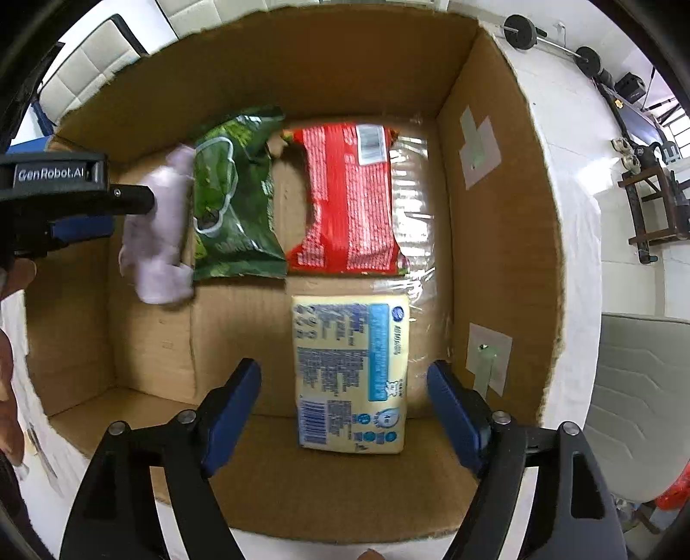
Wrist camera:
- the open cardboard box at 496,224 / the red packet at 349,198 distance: 7.9 centimetres
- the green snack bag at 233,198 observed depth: 13.2 centimetres
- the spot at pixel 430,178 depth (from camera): 16.8 centimetres
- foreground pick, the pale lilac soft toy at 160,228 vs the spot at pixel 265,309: The pale lilac soft toy at 160,228
